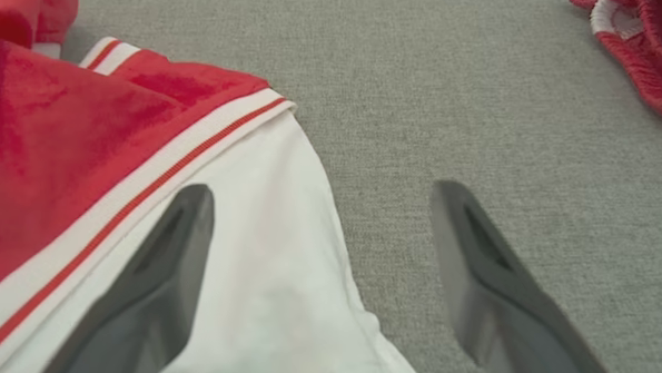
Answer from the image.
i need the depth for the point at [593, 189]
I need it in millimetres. Its depth is about 212mm.
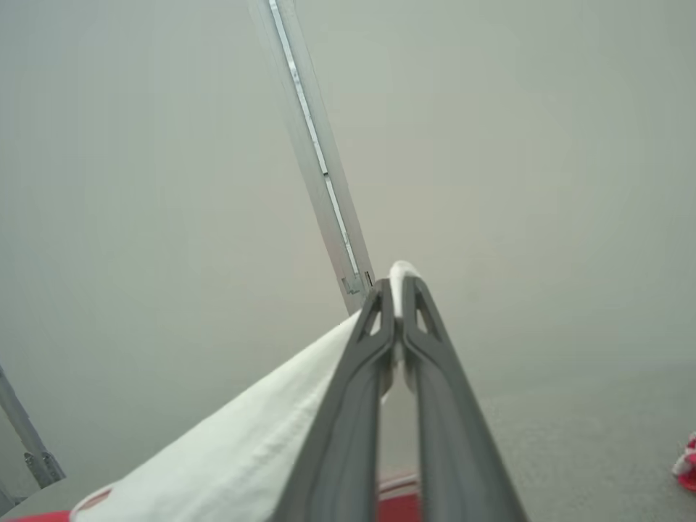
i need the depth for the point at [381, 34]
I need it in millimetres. Its depth is about 618mm.
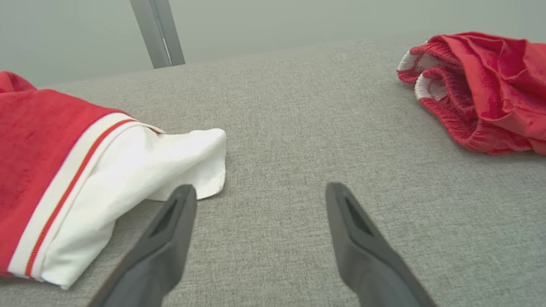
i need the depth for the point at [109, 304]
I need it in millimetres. Its depth is about 62mm.
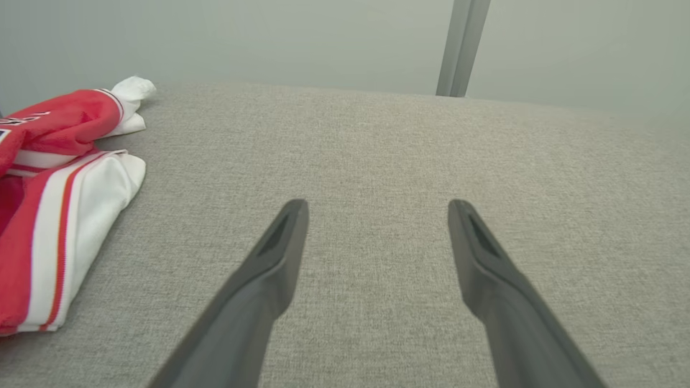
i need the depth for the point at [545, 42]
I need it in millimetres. Its depth is about 674mm.
